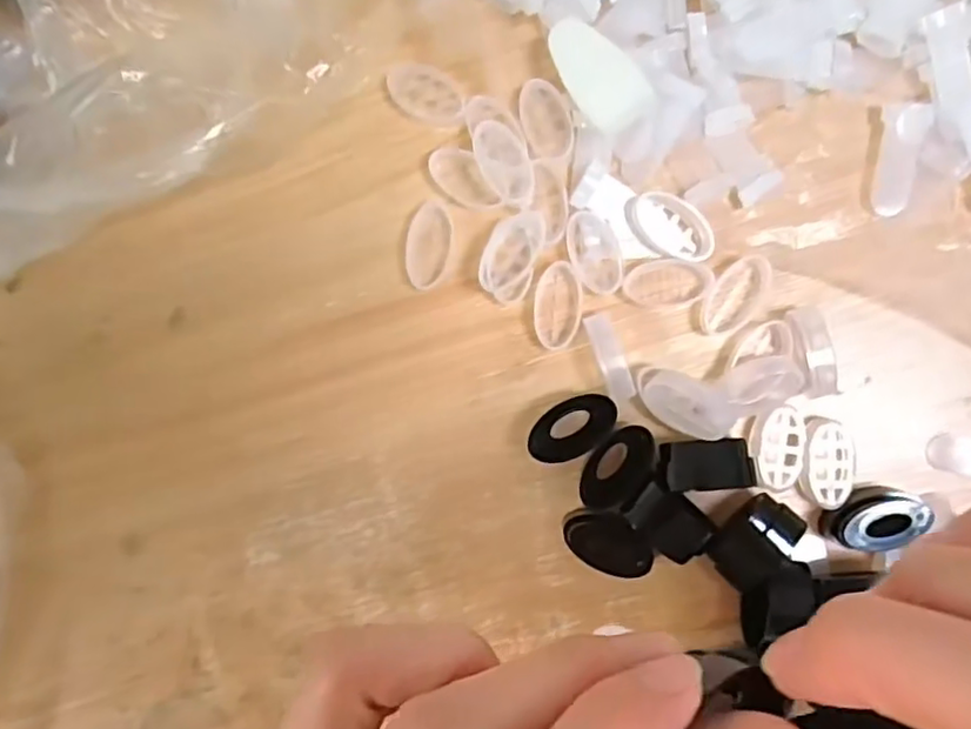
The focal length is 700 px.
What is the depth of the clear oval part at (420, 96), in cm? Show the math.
Edges: (385, 77), (463, 108)
True span ≈ 3.2 cm
Apparent span = √((463 − 385)² + (108 − 77)²) = 84 px
Distance = focal length × true span ÷ apparent span = 700 × 3.2 ÷ 84 = 26.7 cm
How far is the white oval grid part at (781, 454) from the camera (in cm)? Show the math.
Edges: (778, 406), (778, 492)
True span ≈ 3.1 cm
Apparent span = 492 − 406 = 86 px
Distance = focal length × true span ÷ apparent span = 700 × 3.1 ÷ 86 = 25.2 cm
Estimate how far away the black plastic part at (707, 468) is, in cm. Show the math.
Edges: (658, 469), (752, 462)
True span ≈ 3.5 cm
Apparent span = √((752 − 658)² + (469 − 462)²) = 94 px
Distance = focal length × true span ÷ apparent span = 700 × 3.5 ÷ 94 = 26.1 cm
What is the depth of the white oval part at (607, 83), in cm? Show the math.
Edges: (558, 21), (635, 121)
True span ≈ 4.6 cm
Apparent span = √((635 − 558)² + (121 − 21)²) = 126 px
Distance = focal length × true span ÷ apparent span = 700 × 4.6 ÷ 126 = 25.6 cm
